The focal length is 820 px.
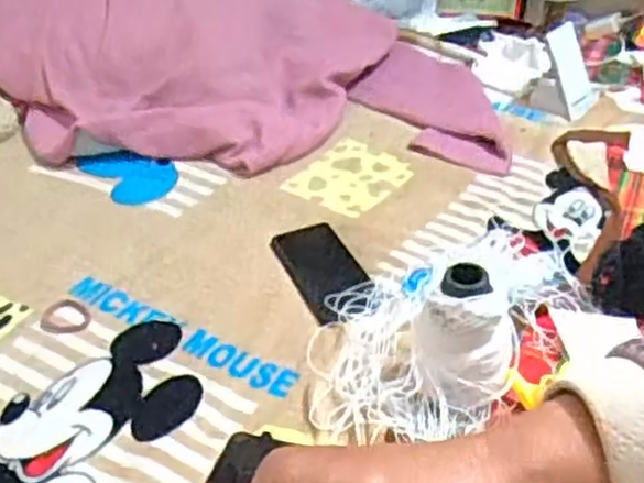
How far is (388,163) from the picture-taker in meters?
1.079

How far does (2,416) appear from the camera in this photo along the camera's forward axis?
726 millimetres

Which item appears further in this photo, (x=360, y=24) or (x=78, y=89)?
(x=360, y=24)

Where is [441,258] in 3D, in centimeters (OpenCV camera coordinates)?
(13.5, 1.9, 92.1)

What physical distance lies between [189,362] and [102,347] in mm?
87

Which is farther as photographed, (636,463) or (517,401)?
(517,401)

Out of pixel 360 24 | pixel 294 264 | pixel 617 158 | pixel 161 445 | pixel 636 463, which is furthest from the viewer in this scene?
pixel 360 24

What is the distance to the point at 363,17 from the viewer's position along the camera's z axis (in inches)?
54.57

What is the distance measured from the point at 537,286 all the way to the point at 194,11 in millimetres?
671

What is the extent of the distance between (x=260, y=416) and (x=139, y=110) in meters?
0.502

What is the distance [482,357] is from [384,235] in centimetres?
27.6

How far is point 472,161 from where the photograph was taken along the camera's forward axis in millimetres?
1097

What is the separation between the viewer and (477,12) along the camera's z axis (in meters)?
1.480

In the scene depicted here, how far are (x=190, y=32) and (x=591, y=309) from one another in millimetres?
705

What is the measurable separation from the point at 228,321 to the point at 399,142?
40.9 cm

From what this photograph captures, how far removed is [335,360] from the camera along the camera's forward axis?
31.13 inches

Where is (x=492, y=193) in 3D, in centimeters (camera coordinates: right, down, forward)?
(21.6, -6.1, 103.5)

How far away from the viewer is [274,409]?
747mm

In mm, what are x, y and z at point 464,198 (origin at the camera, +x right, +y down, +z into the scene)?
(176, -53, 1016)

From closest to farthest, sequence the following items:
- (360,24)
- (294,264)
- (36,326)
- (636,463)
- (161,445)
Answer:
(636,463), (161,445), (36,326), (294,264), (360,24)

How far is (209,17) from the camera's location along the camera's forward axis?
123.6cm

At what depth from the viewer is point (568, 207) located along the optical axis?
99.9 cm
